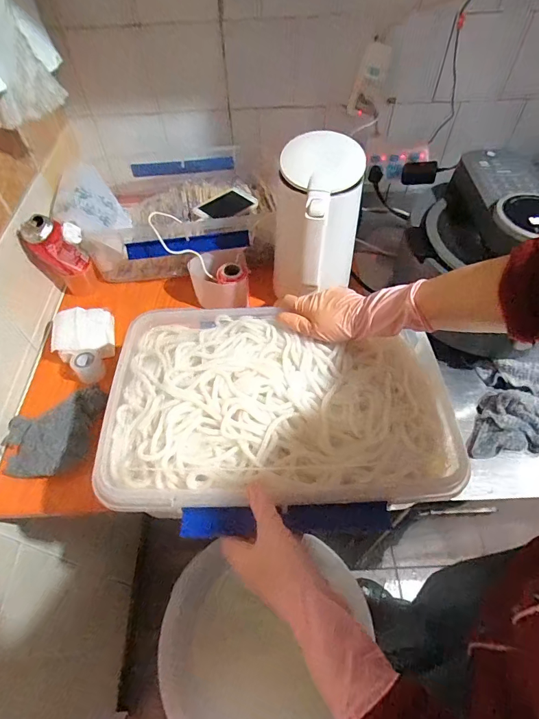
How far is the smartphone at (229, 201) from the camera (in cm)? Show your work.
Edge pixels: (201, 218), (250, 194)
Real span across the line of sight ≈ 11.8 cm
Span in the image = √((250 - 201)² + (218 - 194)²) = 55 px
Focal length ≈ 390 px
Distance = focal length · real span / span in the image = 390 · 11.8 / 55 = 83.7 cm
